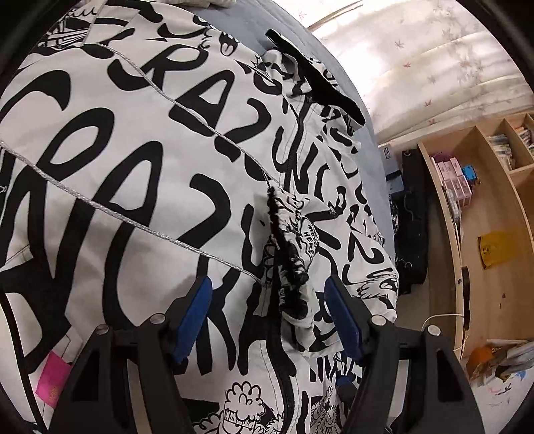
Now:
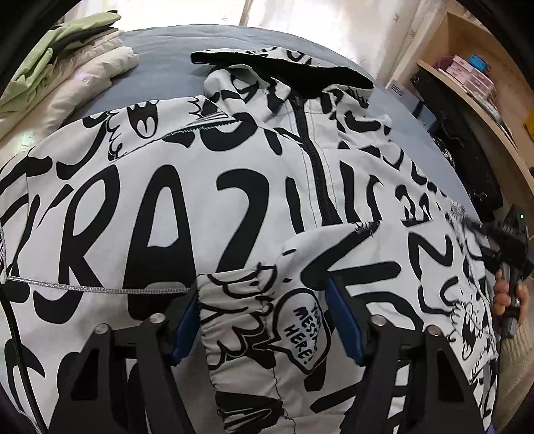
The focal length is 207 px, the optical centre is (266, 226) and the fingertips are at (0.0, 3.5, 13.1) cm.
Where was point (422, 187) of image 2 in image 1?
[359, 202]
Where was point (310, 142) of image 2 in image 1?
[302, 123]
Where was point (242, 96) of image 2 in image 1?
[282, 74]
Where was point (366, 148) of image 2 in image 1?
[333, 150]
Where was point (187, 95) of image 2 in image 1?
[255, 51]
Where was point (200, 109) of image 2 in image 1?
[257, 63]
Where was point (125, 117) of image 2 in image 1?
[218, 35]
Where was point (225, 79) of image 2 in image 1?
[279, 58]
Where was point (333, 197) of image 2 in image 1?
[299, 154]
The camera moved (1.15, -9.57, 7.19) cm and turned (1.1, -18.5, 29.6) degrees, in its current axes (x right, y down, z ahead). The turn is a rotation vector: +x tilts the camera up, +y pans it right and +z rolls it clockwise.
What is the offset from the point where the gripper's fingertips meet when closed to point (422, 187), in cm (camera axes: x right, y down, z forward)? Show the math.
Same point in image 1: (359, 202)
Lens distortion: large, but it has little effect on this depth
Without the rotation = (359, 202) rotated by (-1.1, 18.5, -29.6) degrees = (421, 130)
Parallax in y = 130 - 187 = -57 px
Pixels from centre = 130 - 226 = -96 px
Depth = (focal length × move down - pixels from centre × move ahead) / parallax = (207 × (-9.57) - (-96) × 7.19) / (-57) = (-1980.99 - (-690.24)) / (-57) = -1290.75 / (-57) = 22.6 cm
Right of the camera ≈ 22.1 cm
Down from the camera ≈ -5.5 cm
Offset = (right, down, depth) - fingertips = (22.1, -5.5, 22.6) - (0.0, 3.5, 13.1) = (22.1, -9.0, 9.5) cm
Between the fingers? no
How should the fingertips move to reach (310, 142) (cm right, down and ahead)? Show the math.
Same point in image 1: (302, 123)
Lens distortion: too large to triangulate
Depth by eye ≈ 19.6 cm
Right of the camera ≈ 4.6 cm
Down from the camera ≈ -8.6 cm
Offset = (right, down, depth) - fingertips = (4.6, -8.6, 19.6) - (0.0, 3.5, 13.1) = (4.6, -12.1, 6.5) cm
Between the fingers? no
